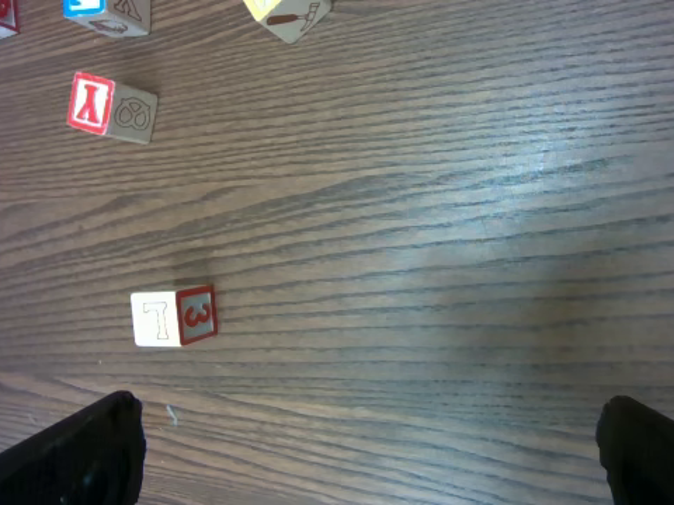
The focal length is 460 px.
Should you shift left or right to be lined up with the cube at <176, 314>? Looks like left.
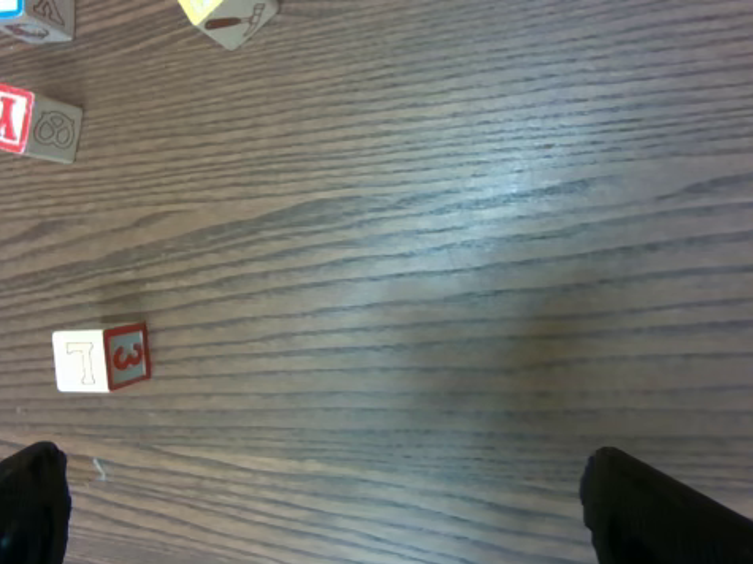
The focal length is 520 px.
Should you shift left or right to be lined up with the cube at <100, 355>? Looks like left.
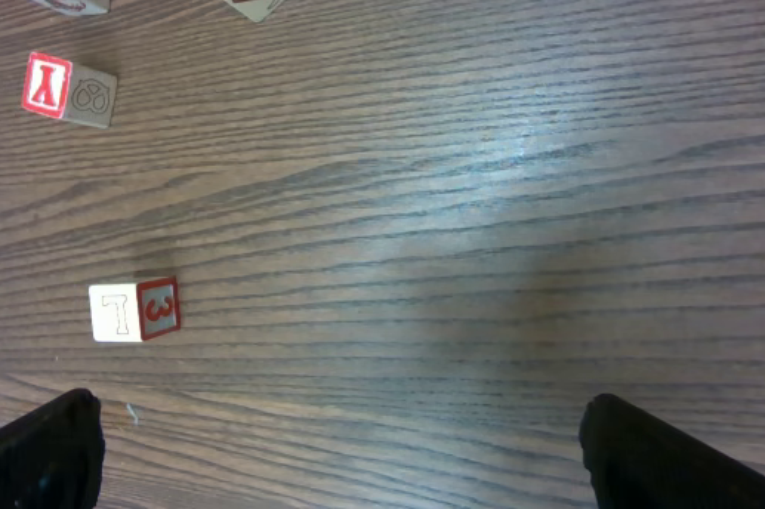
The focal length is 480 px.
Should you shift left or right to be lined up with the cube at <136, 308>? Looks like left.
